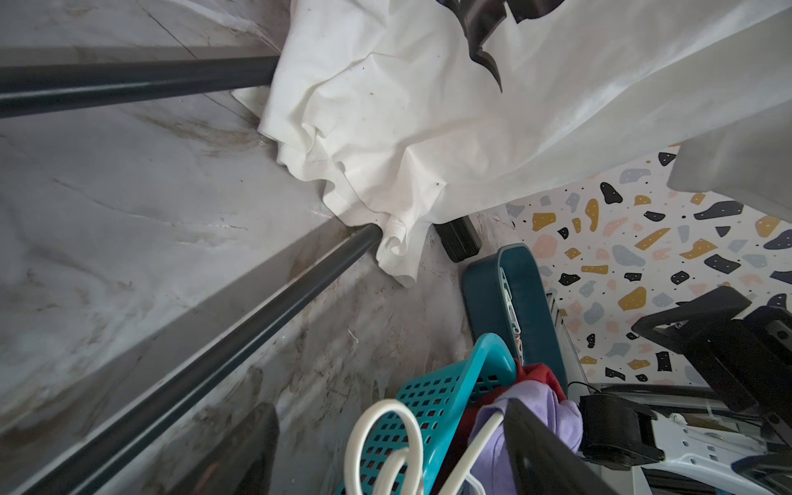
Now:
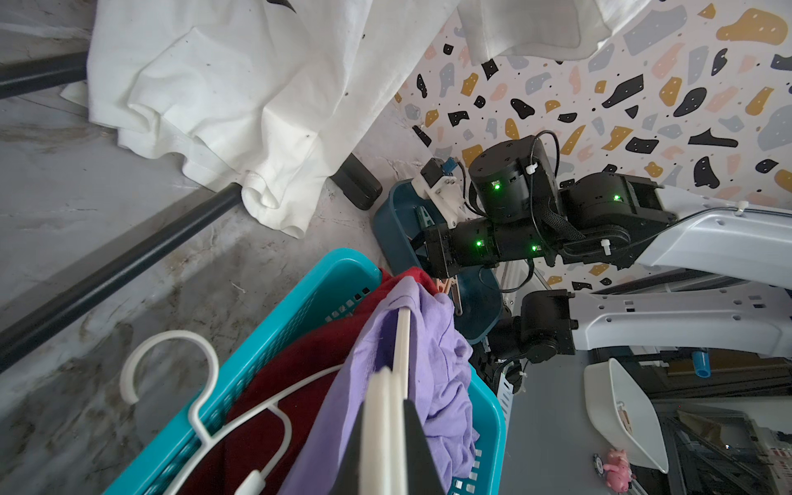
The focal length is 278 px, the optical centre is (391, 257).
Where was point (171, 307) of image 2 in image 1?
[297, 353]
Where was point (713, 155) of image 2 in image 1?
[790, 294]
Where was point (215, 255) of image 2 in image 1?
[338, 296]
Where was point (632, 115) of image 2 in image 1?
[722, 234]
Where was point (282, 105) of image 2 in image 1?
[430, 152]
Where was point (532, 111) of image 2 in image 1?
[620, 200]
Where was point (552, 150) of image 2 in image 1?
[628, 241]
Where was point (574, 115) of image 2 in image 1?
[662, 216]
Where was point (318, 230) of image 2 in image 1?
[420, 280]
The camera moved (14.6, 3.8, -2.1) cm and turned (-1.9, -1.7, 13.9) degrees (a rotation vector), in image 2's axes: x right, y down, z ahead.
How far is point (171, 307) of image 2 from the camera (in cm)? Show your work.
In image 1: (297, 353)
Lens distortion: small
With the camera's turn undone = (297, 353) rotated by (1.9, 1.7, -13.9) degrees = (331, 360)
Disparity in x = 331 - 171 = 160 px
Pixels from centre = 331 - 391 = -60 px
Depth = (focal length * move right - pixels from centre * move ahead) / disparity = (278 * 14.6 - (-60) * (-2.1)) / 160 = (4058.8 - 126) / 160 = 3932.8 / 160 = 24.6 cm
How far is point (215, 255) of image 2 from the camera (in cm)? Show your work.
In image 1: (338, 296)
Lens distortion: small
With the camera's turn undone = (338, 296) rotated by (1.9, 1.7, -13.9) degrees = (356, 297)
Disparity in x = 356 - 215 = 141 px
Pixels from centre = 356 - 391 = -35 px
Depth = (focal length * move right - pixels from centre * move ahead) / disparity = (278 * 14.6 - (-35) * (-2.1)) / 141 = (4058.8 - 73.5) / 141 = 3985.3 / 141 = 28.3 cm
